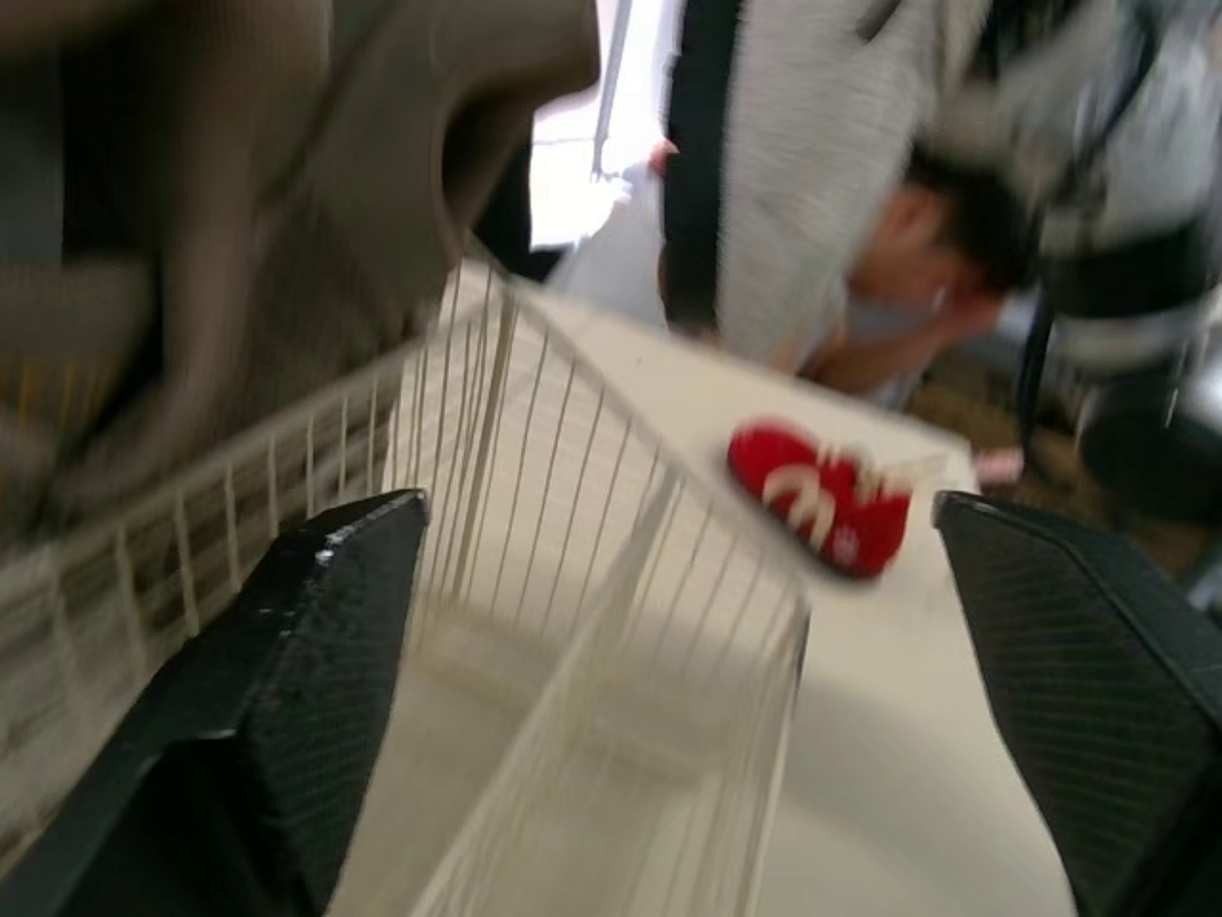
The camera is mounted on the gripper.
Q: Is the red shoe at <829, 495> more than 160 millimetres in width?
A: no
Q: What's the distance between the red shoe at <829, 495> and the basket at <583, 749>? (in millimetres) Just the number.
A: 247
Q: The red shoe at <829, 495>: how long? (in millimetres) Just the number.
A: 144
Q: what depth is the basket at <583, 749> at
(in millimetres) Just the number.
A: 334
